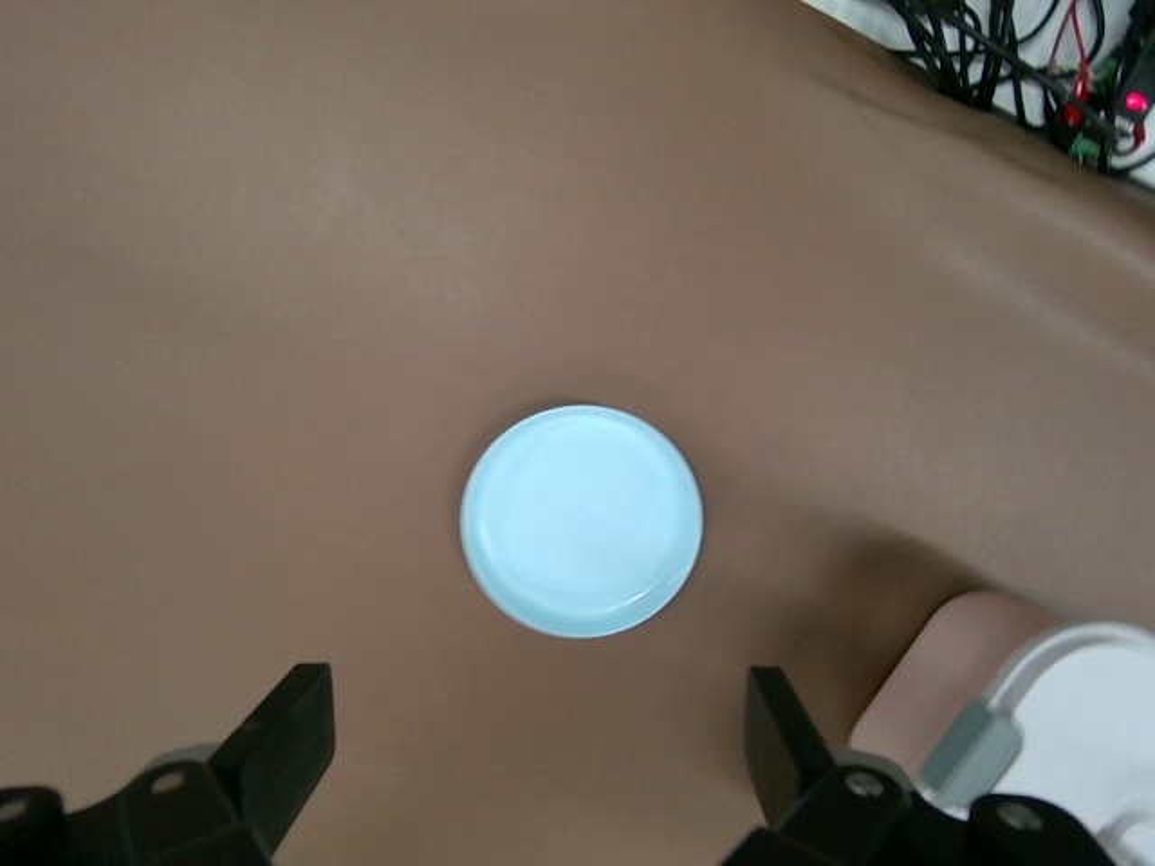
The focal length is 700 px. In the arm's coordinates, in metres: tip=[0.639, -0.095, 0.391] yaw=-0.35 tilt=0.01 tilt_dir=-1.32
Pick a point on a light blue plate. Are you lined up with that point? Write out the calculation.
Light blue plate: at (583, 500)
Where the gripper would land: (567, 470)
Gap right in the image ≈ 0.013 m
Gap up in the image ≈ -0.024 m
Image right, in the arm's axes = (cos(yaw), sin(yaw)) = (cos(-0.35), sin(-0.35)) = (0.939, -0.343)
Image up, in the arm's axes = (-sin(yaw), cos(yaw)) = (0.343, 0.939)
Move = gap right × image right + gap up × image up = 0.013 × (0.939, -0.343) + (-0.024) × (0.343, 0.939) = (0.004, -0.027) m
New position = tip + move = (0.639, -0.095) + (0.004, -0.027) = (0.643, -0.122) m
Length of the move = √(0.004² + (-0.027)²) = 0.027 m
Lined up (within 0.02 m)? 0.027 ≥ 0.02, so no
